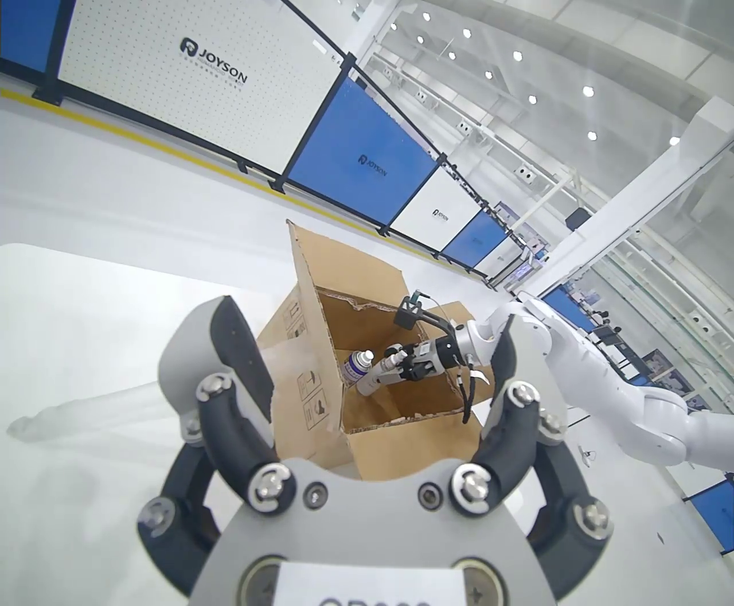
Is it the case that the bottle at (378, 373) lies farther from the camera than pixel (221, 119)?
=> No.
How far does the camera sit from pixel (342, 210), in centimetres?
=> 301.4 centimetres.
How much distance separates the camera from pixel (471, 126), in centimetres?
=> 599.8 centimetres.
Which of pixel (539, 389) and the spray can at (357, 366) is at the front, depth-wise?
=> Pixel (539, 389).
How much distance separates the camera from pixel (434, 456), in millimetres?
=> 353 millimetres.
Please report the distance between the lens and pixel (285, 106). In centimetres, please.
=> 197.3 centimetres.
